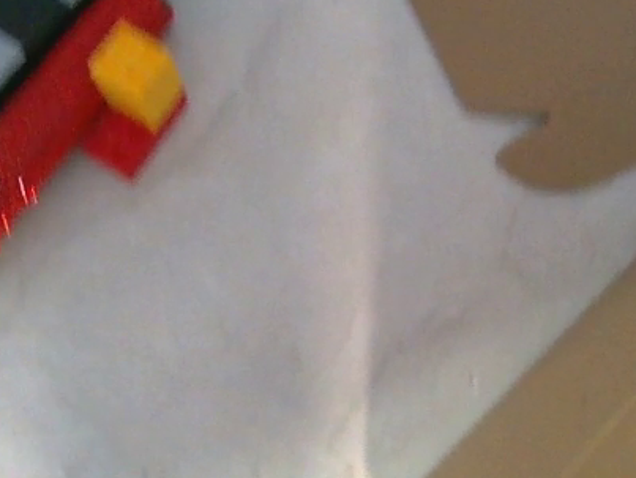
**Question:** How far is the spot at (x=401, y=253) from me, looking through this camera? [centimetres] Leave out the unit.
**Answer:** 37.9

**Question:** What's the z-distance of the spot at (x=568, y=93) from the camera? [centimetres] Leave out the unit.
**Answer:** 40.6

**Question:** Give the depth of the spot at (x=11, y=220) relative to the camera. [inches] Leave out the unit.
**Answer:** 14.3

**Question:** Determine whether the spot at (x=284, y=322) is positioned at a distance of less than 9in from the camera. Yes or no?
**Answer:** no

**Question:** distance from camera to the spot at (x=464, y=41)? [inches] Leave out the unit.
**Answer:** 16.4

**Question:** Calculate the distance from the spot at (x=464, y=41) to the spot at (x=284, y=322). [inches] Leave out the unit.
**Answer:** 8.7

